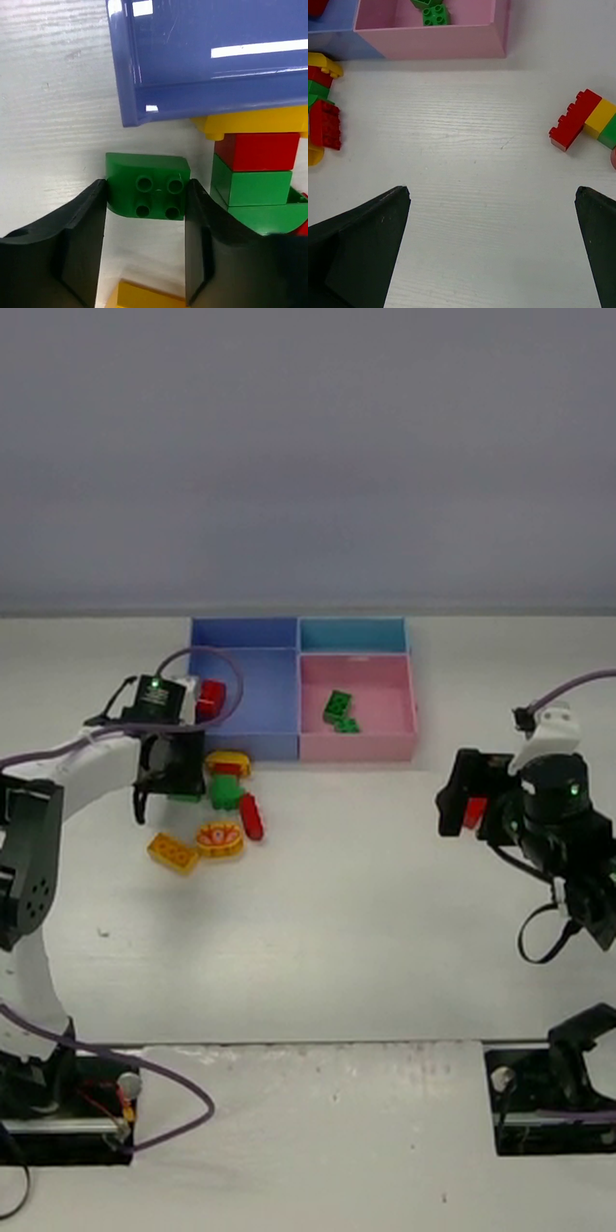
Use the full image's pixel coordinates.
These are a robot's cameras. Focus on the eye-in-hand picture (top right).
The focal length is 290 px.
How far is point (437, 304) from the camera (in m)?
0.319
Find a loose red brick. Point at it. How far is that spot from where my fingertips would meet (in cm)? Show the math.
Where the fingertips would meet: at (490, 192), depth ≈ 14.9 cm
Loose red brick: at (325, 124), depth ≈ 36.8 cm
Forward = object depth - fingertip depth = 36.8 - 14.9 = 21.9 cm
Right of the fingertips ≈ -21.2 cm
Down from the fingertips ≈ -5.7 cm
Straight-line distance = √(forward² + right² + down²) = √(21.9² + (-21.2)² + (-5.7)²) = 31.0 cm
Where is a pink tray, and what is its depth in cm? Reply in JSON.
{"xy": [442, 40], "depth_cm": 32.8}
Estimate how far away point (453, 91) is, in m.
0.363
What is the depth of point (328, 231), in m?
0.087
